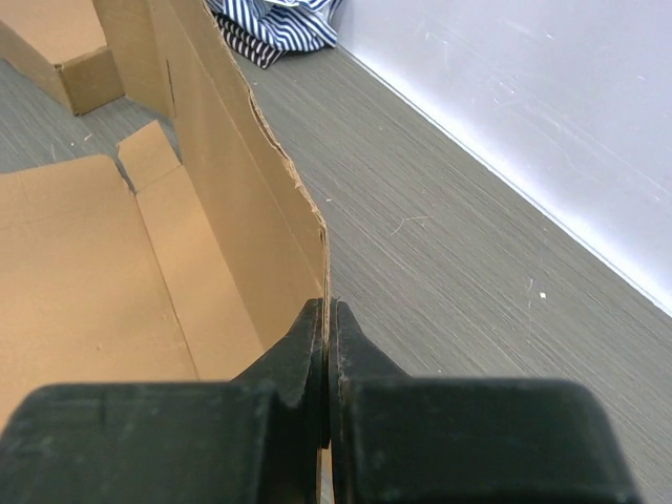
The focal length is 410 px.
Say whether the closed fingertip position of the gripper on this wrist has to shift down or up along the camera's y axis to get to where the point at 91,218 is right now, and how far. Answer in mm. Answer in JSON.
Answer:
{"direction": "up", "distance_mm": 54}

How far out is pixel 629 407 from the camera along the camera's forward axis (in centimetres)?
40.9

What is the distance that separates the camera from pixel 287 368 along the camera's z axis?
3.35 inches

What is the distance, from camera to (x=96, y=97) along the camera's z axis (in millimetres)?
456

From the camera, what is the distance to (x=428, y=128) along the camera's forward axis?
0.559 meters

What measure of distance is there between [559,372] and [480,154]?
0.290 metres

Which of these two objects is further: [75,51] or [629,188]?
[629,188]

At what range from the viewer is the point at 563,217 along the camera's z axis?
1.710ft

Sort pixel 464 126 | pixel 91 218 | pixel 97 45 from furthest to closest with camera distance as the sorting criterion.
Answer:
pixel 464 126 → pixel 97 45 → pixel 91 218

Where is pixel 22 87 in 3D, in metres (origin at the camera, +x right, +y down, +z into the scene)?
(-0.348, -0.191, 0.461)

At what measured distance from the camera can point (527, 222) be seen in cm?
50.8

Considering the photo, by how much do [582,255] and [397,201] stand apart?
0.778 ft

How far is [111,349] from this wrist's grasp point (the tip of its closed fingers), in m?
0.269

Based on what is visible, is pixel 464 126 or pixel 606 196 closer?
pixel 606 196

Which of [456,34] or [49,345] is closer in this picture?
[49,345]

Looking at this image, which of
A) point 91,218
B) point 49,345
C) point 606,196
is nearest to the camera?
point 49,345

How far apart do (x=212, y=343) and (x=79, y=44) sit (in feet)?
1.125

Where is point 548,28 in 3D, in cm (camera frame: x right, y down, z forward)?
(22.8, -23.8, 42.7)

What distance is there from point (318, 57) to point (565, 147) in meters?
0.351

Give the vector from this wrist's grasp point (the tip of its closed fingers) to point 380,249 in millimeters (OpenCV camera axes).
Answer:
(56, -26, 297)

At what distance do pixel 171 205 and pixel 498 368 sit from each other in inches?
14.29

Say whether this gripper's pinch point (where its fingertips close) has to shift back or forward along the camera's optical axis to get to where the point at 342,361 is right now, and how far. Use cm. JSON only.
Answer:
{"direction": "back", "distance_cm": 6.1}

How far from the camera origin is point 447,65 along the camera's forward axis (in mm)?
530

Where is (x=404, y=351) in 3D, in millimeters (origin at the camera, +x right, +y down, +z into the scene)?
(71, 90, 393)

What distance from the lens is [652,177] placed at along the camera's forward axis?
436 mm

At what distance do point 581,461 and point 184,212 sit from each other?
1.379ft

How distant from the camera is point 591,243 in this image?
0.510 m
